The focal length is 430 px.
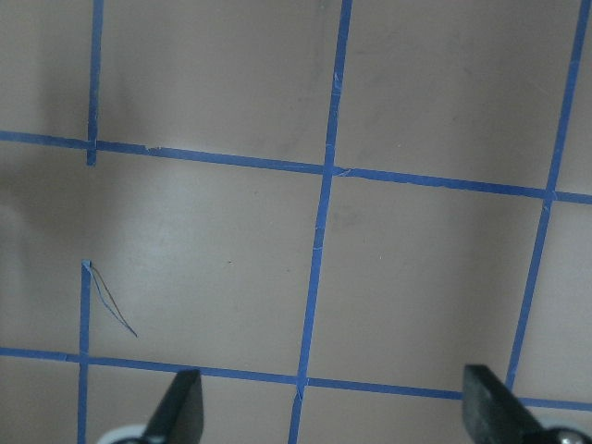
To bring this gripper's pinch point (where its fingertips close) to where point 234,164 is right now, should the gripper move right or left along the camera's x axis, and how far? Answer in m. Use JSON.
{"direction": "left", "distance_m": 0.078}

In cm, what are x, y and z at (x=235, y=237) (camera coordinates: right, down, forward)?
(-6.7, 1.6, 46.1)

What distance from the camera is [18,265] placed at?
1.522 ft

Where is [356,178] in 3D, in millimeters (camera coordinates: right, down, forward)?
(62, -46, 452)

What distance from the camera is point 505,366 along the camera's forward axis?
0.49m

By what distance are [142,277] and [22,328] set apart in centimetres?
15.0

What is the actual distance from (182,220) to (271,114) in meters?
0.15

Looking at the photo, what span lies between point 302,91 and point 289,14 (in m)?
0.07

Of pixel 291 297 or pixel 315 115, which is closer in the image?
pixel 315 115

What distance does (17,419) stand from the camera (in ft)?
1.62

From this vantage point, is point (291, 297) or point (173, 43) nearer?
point (173, 43)

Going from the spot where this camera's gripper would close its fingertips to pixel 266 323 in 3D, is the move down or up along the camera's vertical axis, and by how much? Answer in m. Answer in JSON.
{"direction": "down", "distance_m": 0.055}

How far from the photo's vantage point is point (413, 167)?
17.75 inches

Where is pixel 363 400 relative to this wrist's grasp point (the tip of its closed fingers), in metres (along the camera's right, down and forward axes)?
(0.063, 0.148, 0.335)

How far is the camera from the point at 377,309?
0.48 meters

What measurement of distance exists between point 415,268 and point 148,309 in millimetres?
296

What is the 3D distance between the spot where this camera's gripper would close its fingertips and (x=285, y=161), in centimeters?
31.4

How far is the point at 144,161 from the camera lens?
1.467ft

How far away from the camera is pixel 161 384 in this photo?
48.9 cm

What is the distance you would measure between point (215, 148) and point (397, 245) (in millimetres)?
219

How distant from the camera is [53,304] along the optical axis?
18.58 inches

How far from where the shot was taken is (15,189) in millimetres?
451

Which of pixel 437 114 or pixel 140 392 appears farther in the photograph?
pixel 140 392

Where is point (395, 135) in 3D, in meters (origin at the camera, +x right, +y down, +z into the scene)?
(0.101, -0.090, 0.445)

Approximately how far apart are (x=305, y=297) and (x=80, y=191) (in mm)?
264
